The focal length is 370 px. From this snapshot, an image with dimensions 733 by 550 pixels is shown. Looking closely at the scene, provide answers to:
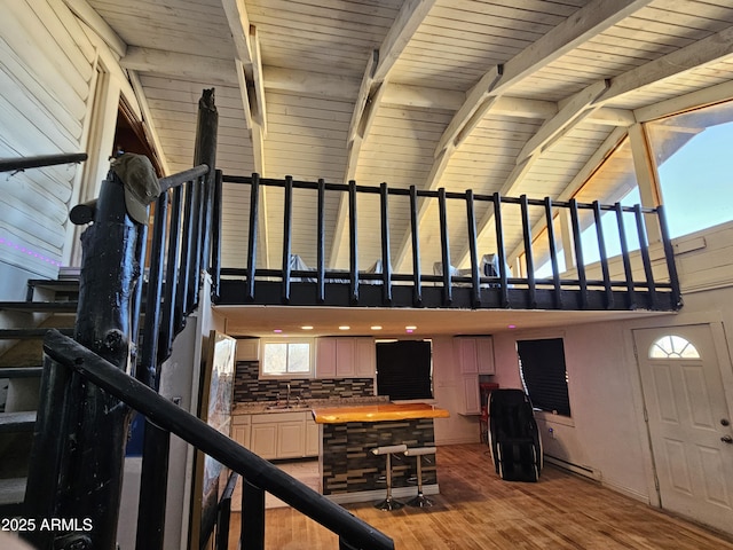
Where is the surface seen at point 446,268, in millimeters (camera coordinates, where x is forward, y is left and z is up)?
(2846, -619, 49)

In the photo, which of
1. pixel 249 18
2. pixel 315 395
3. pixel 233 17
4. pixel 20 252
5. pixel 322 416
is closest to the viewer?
pixel 20 252

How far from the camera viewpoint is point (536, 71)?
380cm

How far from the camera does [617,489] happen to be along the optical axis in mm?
4125

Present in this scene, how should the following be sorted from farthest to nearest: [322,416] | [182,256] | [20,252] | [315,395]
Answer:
[315,395] > [322,416] > [20,252] > [182,256]

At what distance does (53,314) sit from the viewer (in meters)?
2.05

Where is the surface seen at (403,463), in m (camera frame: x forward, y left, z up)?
(4.34, -0.44, -2.24)

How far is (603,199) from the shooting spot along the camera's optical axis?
5449 millimetres

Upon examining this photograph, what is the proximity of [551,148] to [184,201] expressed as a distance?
5282mm

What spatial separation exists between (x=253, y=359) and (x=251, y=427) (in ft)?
3.73

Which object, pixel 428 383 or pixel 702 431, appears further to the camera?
pixel 428 383

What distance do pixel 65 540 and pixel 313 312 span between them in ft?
7.09

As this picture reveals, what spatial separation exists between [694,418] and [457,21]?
442 cm

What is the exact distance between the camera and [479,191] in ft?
19.3

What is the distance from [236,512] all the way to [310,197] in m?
4.19

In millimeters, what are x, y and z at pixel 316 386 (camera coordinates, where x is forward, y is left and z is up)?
(6324, 861, -1931)

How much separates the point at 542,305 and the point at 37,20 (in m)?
4.35

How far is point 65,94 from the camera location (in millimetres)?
2871

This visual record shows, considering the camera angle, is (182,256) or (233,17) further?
(233,17)

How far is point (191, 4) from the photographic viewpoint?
342 cm

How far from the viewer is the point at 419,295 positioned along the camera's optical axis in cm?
278

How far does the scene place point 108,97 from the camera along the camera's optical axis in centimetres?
355

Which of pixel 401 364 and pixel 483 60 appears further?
pixel 401 364
